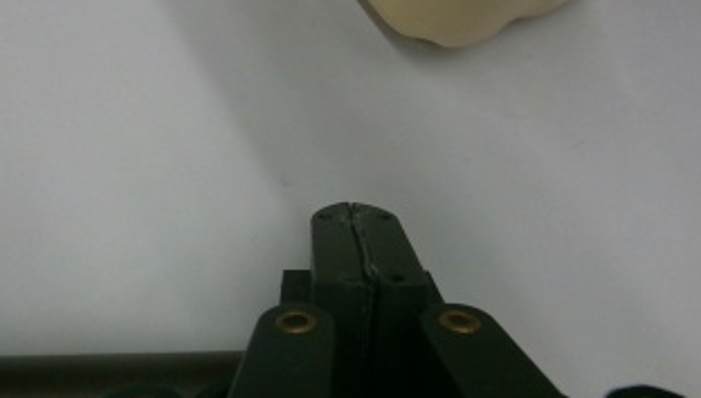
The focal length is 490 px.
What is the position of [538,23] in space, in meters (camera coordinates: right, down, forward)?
(0.054, -0.051, 0.149)

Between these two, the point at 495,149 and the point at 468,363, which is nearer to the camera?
the point at 468,363

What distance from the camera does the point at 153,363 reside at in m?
0.08

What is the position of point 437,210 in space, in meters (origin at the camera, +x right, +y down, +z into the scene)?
(0.021, 0.003, 0.123)

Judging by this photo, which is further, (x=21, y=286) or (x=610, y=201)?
(x=610, y=201)

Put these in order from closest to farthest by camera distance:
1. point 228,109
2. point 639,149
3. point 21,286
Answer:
point 21,286, point 228,109, point 639,149

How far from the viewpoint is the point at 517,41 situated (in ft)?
0.48

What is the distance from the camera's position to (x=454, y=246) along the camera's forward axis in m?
0.12

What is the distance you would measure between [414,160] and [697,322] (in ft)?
0.27

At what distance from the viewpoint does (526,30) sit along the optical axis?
147 millimetres

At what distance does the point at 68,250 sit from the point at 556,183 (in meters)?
0.12

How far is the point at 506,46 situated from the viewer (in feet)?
0.47

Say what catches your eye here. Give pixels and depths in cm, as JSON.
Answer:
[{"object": "handle", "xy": [59, 390], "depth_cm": 7.0}]

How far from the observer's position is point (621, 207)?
0.440 ft

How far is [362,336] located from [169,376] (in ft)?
0.11

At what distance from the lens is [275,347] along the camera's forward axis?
6.1 cm

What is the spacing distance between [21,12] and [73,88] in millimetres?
26

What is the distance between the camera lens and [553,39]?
14.8 centimetres
